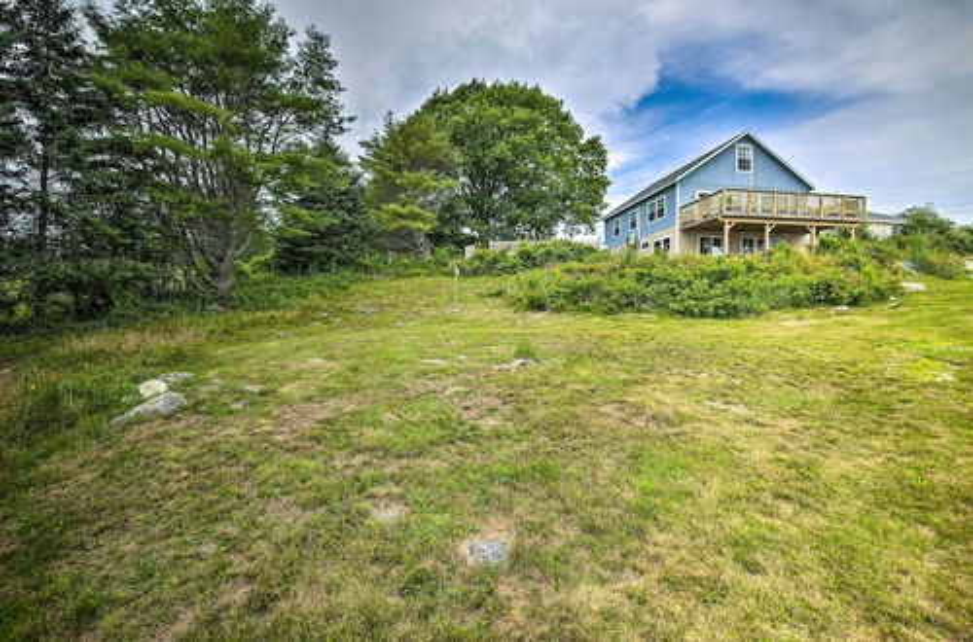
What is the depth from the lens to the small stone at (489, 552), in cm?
201.6
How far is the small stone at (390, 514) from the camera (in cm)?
235.0
